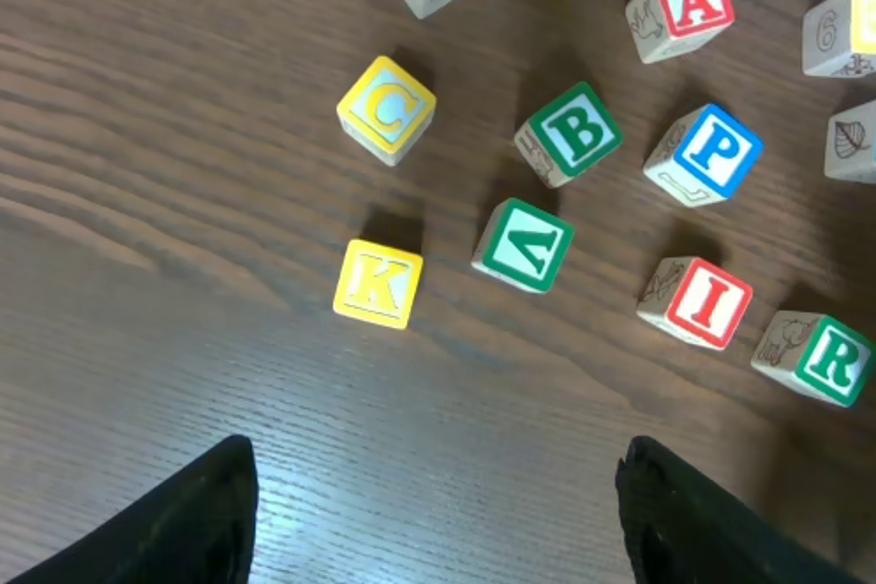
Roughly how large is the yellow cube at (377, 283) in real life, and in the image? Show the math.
Actual size ≈ 3.0 cm
Endpoints: (340, 274), (415, 294)
Size in the image = √((415 − 340)² + (294 − 274)²) = 78 px
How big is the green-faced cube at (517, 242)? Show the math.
Actual size ≈ 3.3 cm
Endpoints: (487, 229), (561, 262)
Size in the image = √((561 − 487)² + (262 − 229)²) = 81 px
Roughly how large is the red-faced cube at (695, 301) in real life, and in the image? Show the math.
Actual size ≈ 4.0 cm
Endpoints: (651, 279), (739, 323)
Size in the image = √((739 − 651)² + (323 − 279)²) = 98 px
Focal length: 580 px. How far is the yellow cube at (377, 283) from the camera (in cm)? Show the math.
Distance from the camera = focal length × actual size / size in the image = 580 × 3.0 / 78 = 22.3 cm
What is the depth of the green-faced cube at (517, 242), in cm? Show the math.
Distance from the camera = focal length × actual size / size in the image = 580 × 3.3 / 81 = 23.6 cm
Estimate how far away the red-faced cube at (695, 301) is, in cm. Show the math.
Distance from the camera = focal length × actual size / size in the image = 580 × 4.0 / 98 = 23.7 cm
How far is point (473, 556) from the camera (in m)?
0.26
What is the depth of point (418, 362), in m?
0.26
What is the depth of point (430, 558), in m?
0.26
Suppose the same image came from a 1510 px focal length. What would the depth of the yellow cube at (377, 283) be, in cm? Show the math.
Distance from the camera = focal length × actual size / size in the image = 1510 × 3.0 / 78 = 58.1 cm
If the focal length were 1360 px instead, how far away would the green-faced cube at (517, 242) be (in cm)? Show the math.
Distance from the camera = focal length × actual size / size in the image = 1360 × 3.3 / 81 = 55.4 cm
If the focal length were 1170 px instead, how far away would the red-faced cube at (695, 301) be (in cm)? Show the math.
Distance from the camera = focal length × actual size / size in the image = 1170 × 4.0 / 98 = 47.8 cm
